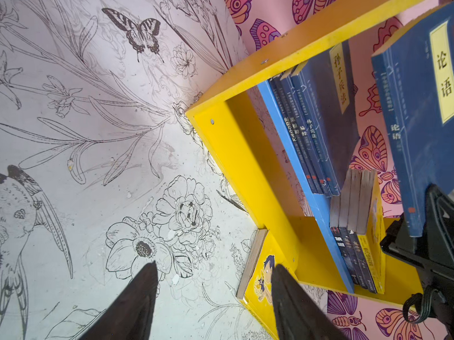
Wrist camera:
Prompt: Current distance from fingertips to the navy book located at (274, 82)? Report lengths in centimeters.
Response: 21.1cm

